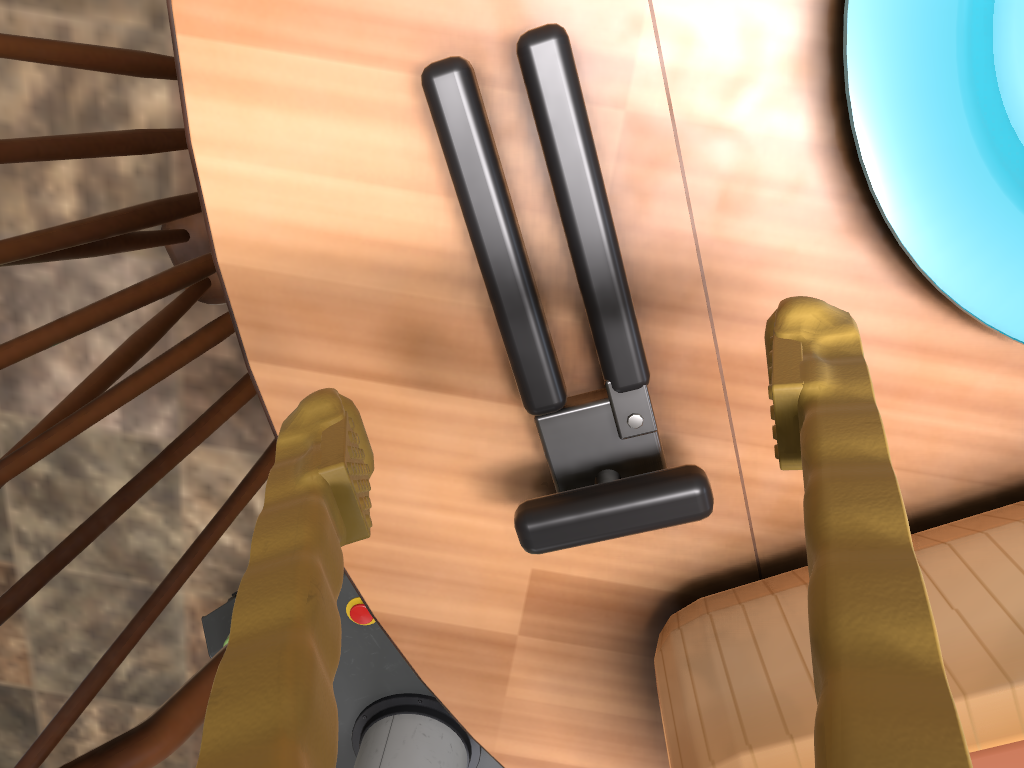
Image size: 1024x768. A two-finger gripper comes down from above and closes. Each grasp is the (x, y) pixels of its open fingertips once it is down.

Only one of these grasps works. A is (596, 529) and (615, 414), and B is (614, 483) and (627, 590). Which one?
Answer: A

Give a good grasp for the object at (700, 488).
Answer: [[540, 410], [659, 538]]

